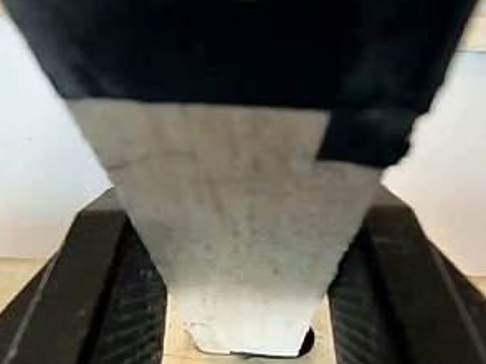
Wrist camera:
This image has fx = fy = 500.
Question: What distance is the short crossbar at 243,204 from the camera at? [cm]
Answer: 5.8 cm

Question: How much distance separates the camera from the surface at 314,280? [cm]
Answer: 7.4 cm

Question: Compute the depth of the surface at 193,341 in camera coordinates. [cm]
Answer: 11.9 cm

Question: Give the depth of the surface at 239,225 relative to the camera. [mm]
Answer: 62 mm

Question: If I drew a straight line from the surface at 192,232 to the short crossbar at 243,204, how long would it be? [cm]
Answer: 1.0 cm

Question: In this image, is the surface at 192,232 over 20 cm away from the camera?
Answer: no

